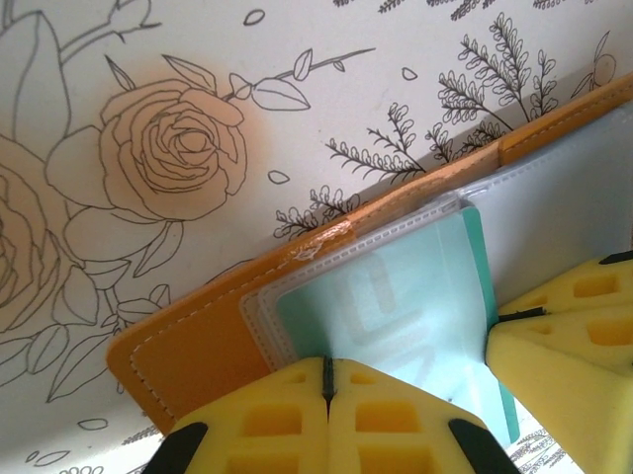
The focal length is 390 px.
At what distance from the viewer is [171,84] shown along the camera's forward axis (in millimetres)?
68

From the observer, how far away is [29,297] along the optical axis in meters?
0.069

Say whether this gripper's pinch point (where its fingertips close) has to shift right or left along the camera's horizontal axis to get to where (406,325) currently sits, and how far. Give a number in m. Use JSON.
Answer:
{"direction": "right", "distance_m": 0.020}

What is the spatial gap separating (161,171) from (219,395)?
5.3cm

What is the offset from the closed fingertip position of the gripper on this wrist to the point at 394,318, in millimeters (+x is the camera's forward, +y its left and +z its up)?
(1, -16, 14)

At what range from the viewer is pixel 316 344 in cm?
9.0

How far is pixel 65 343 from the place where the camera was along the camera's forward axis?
0.243 feet

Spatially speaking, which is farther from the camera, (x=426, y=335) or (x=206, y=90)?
(x=426, y=335)

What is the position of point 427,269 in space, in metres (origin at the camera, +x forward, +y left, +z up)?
(0.094, -0.026, -0.008)

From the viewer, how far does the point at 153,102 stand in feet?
0.222

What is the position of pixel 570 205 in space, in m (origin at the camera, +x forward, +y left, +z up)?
(0.109, -0.071, 0.009)

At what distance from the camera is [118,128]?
6.7 centimetres

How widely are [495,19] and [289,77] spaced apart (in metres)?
0.054

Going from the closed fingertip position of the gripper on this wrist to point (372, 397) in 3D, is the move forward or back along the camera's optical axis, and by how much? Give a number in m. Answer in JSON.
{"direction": "back", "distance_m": 0.024}

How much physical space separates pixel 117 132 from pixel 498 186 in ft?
0.284

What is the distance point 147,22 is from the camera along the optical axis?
0.064 m

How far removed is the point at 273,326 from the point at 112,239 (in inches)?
1.47

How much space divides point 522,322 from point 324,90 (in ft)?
0.255

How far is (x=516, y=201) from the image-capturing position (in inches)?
3.95

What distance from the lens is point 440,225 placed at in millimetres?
91

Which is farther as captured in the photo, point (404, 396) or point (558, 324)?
point (558, 324)

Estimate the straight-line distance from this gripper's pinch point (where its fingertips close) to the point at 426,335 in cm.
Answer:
2.8

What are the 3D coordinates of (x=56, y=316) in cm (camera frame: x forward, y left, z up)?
(7.2, 5.0, -1.5)

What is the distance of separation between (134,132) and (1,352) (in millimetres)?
47

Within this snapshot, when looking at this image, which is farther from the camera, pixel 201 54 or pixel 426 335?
pixel 426 335
